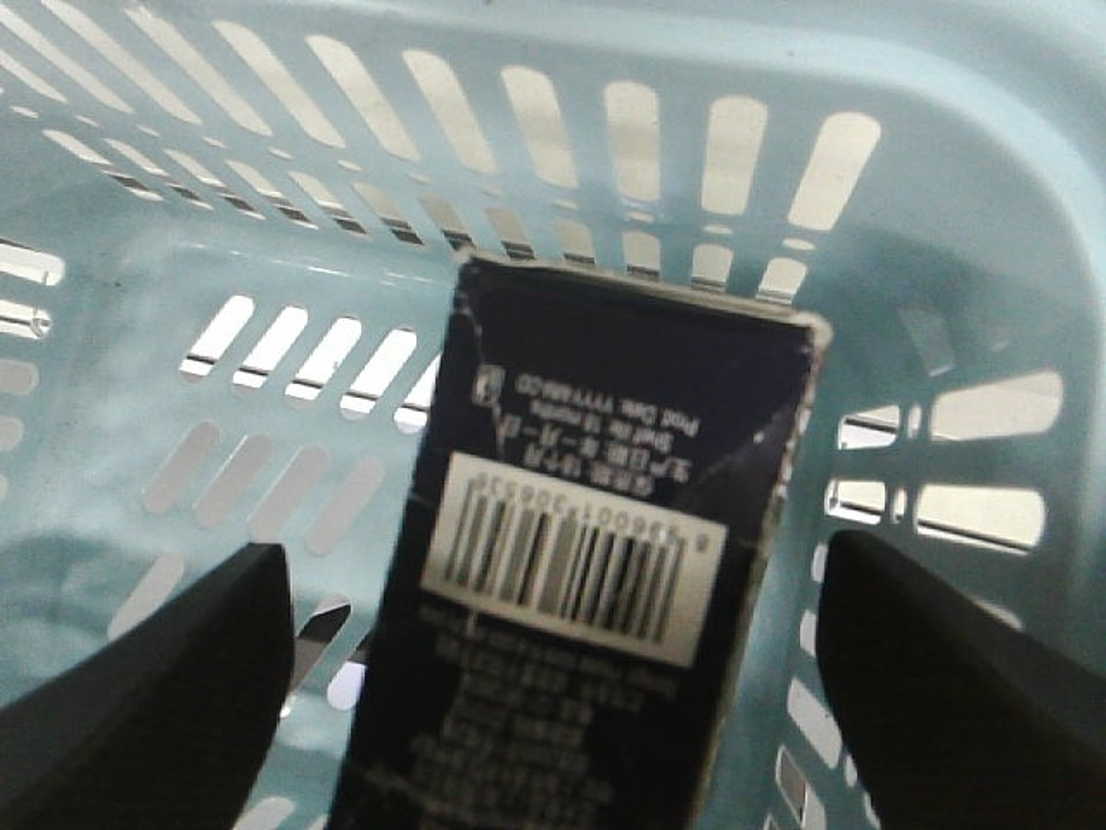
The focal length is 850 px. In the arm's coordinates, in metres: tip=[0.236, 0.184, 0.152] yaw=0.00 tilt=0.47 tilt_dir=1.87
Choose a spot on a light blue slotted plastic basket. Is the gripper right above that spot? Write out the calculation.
Light blue slotted plastic basket: pixel (228, 168)
Going straight down, the gripper lands at: (553, 603)
Error right in the image ≈ -0.091 m
Error up in the image ≈ 0.090 m
Image right, in the arm's axes = (cos(yaw), sin(yaw)) = (cos(0.00), sin(0.00)) = (1.000, 0.000)
Image up, in the arm's axes = (-sin(yaw), cos(yaw)) = (0.000, 1.000)
Move = error right · image right + error up · image up = -0.091 · (1.000, 0.000) + 0.090 · (0.000, 1.000) = (-0.091, 0.090) m
Goal = tip + move = (0.236, 0.184) + (-0.091, 0.090) = (0.145, 0.274) m
Length of the move = √((-0.091)² + 0.090²) = 0.128 m
Lined up (within 0.02 m)? 0.128 ≥ 0.02, so no
